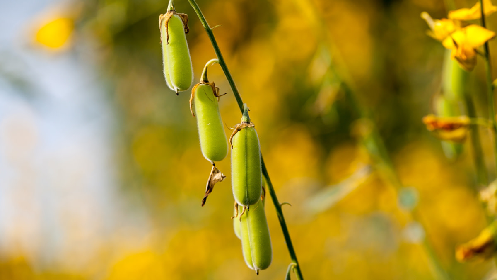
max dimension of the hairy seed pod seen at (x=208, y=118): 39mm
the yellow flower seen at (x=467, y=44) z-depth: 221mm
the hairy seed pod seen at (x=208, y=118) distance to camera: 215mm
